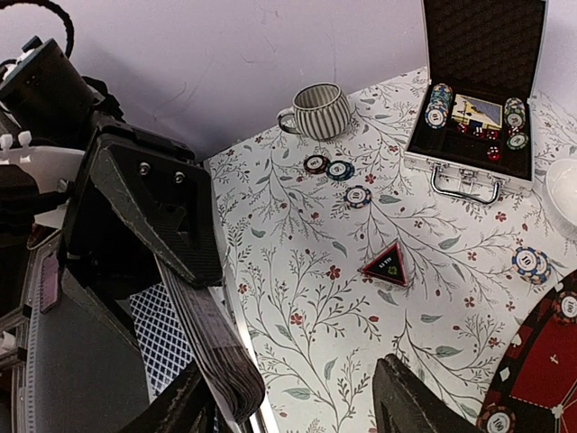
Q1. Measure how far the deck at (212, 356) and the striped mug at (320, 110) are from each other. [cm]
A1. 46.1 cm or so.

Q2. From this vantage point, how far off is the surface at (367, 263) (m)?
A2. Looks like 0.386 m.

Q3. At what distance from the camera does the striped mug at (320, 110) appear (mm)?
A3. It's about 483 mm away.

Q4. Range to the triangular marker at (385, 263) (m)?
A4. 0.375 m or so.

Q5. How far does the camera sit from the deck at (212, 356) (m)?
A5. It's 0.080 m away.

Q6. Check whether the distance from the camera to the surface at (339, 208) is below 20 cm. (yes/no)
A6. no

